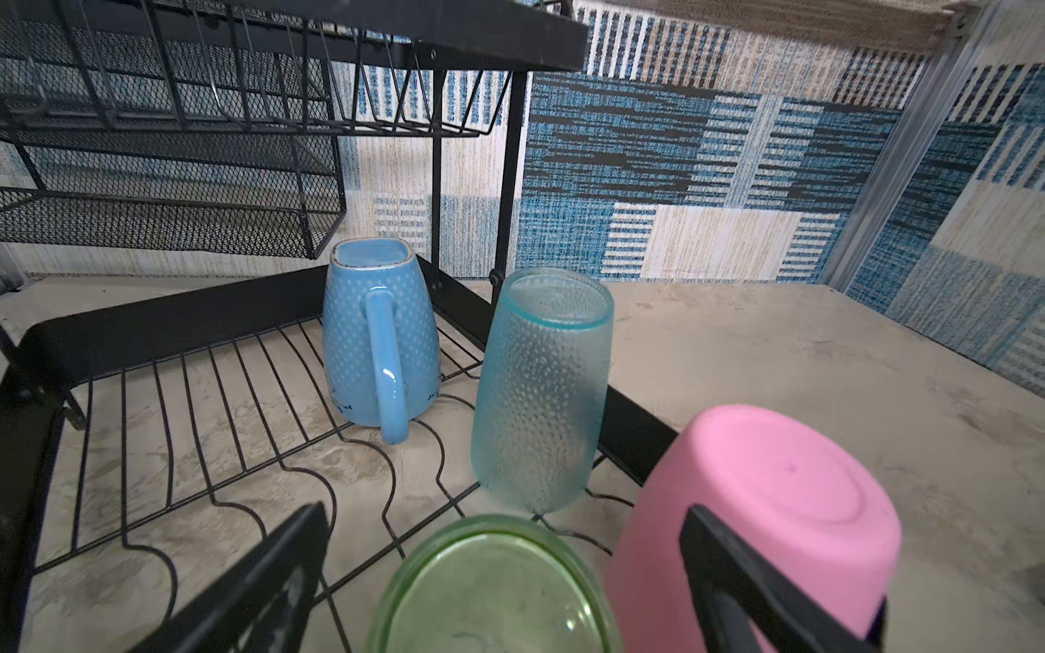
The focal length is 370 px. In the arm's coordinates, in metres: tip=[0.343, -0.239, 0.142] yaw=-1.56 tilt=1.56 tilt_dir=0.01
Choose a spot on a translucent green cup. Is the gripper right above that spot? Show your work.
Translucent green cup: at (497, 588)
Where the gripper would land: (501, 552)
Offset right in the picture ≈ 0.000 m
Offset up in the picture ≈ -0.007 m
Picture right, in the arm's axes = (cos(yaw), sin(yaw)) = (cos(-1.56), sin(-1.56)) = (0.011, -1.000)
Picture up, in the arm's axes = (-sin(yaw), cos(yaw)) = (1.000, 0.011)
Move = offset right · picture right + offset up · picture up = 0.000 · (0.011, -1.000) + (-0.007) · (1.000, 0.011) = (-0.007, 0.000) m
New position = tip + move = (0.343, -0.239) + (-0.007, 0.000) = (0.336, -0.239) m
Distance to move = √((-0.007)² + 0.000²) = 0.007 m
Lined up (within 0.02 m)? 0.007 < 0.02, so yes
